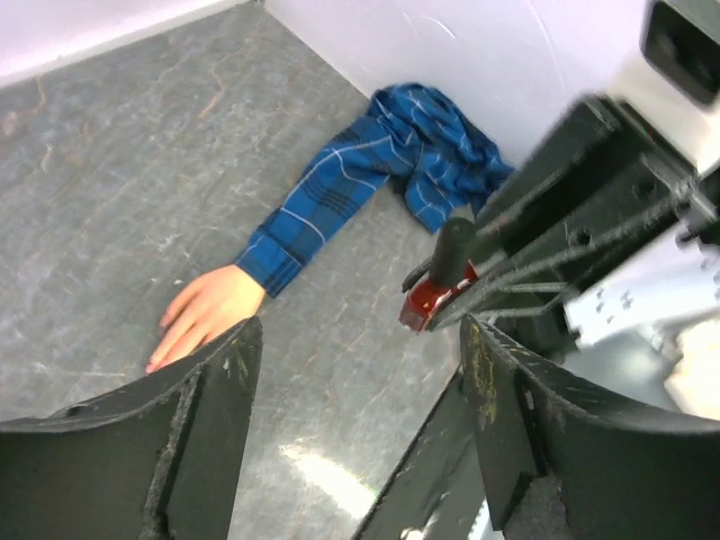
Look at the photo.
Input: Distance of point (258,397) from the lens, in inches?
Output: approximately 20.3 in
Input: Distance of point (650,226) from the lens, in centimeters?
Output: approximately 20.4 cm
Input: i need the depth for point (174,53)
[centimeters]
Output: approximately 70.2 cm
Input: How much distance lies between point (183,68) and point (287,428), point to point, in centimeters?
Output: approximately 57.4 cm
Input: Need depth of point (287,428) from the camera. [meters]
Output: approximately 0.512 m
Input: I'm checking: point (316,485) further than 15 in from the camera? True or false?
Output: true
